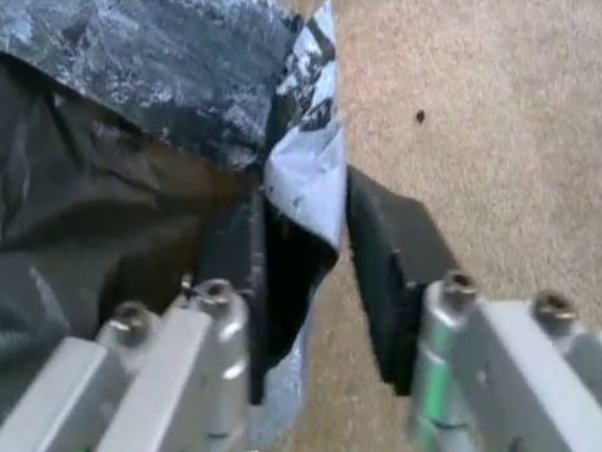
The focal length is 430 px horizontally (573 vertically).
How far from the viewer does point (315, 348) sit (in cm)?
36.1

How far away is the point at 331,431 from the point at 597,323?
0.664ft

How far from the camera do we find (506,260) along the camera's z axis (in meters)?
0.36

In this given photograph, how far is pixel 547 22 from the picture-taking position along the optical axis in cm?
42.6

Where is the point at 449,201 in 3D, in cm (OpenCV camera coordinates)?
(12.9, -1.7, 38.8)

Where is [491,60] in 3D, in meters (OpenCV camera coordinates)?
(0.185, -0.122, 0.427)

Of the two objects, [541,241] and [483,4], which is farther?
[483,4]

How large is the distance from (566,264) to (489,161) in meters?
0.09

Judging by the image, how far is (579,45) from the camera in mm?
412

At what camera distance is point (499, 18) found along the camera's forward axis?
0.44 metres

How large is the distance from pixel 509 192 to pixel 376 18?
20.1 cm

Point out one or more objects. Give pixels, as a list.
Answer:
- bag (102,139)

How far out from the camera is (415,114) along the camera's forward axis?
0.43 m

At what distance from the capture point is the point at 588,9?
42.1 cm

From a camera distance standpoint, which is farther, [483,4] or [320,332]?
[483,4]

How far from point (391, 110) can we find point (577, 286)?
0.629 feet

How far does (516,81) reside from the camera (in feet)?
1.36
